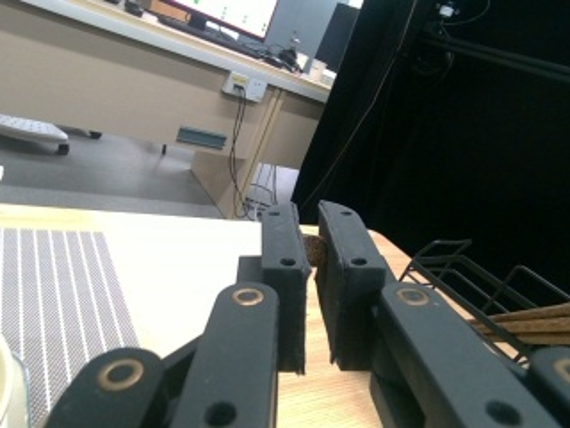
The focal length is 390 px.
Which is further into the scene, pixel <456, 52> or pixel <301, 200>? pixel <301, 200>
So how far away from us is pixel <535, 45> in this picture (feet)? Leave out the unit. 3.9
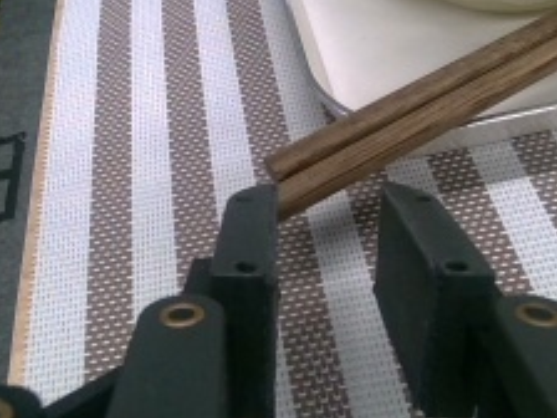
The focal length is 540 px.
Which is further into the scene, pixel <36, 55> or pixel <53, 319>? pixel <36, 55>
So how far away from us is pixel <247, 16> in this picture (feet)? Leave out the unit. 0.6
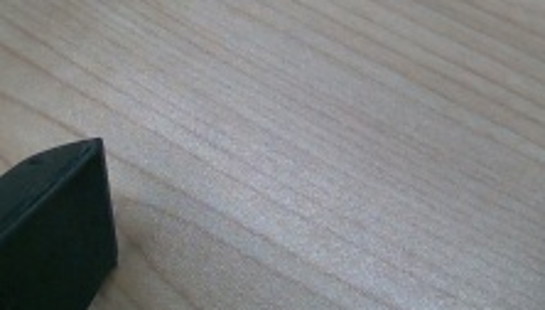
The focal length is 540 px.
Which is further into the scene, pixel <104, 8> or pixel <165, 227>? pixel <104, 8>
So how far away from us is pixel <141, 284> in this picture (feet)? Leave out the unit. 0.3
